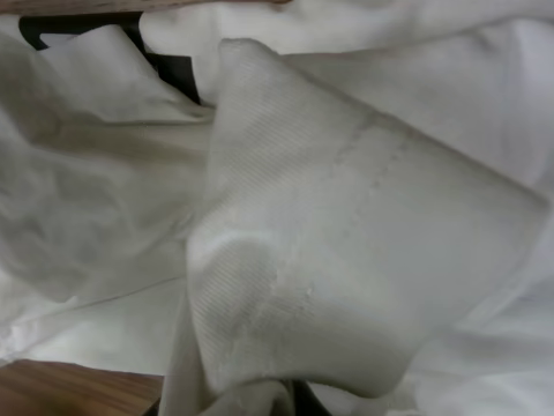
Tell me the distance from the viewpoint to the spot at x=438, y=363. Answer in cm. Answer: ~18.2 cm
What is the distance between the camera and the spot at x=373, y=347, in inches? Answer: ~4.2 in
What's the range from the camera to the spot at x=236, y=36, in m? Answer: ~0.148 m
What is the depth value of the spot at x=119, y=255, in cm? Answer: ~20.0 cm
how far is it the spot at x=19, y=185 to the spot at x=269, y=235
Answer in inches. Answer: ~6.4 in
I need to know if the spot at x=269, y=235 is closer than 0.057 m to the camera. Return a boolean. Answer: false
